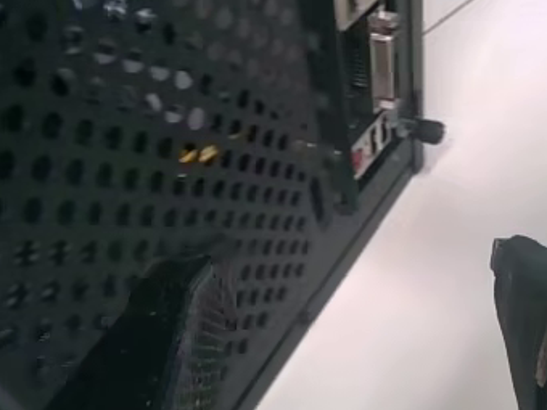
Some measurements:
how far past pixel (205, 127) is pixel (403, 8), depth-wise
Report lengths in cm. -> 6.7
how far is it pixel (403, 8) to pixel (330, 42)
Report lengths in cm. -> 5.0
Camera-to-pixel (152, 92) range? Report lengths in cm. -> 12.7
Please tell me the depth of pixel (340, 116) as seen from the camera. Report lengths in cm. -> 19.2
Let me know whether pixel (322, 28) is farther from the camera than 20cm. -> no
